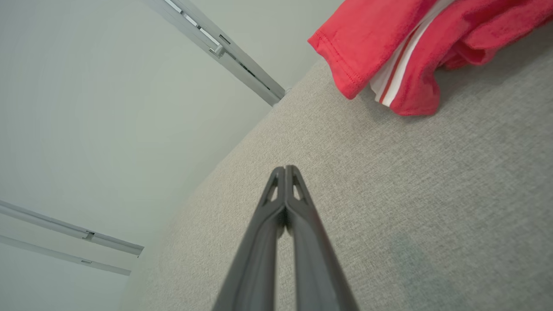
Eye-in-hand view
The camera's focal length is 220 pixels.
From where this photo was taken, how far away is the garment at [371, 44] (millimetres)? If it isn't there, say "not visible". Roughly 166 millimetres from the viewpoint.
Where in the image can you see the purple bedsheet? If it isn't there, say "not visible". not visible
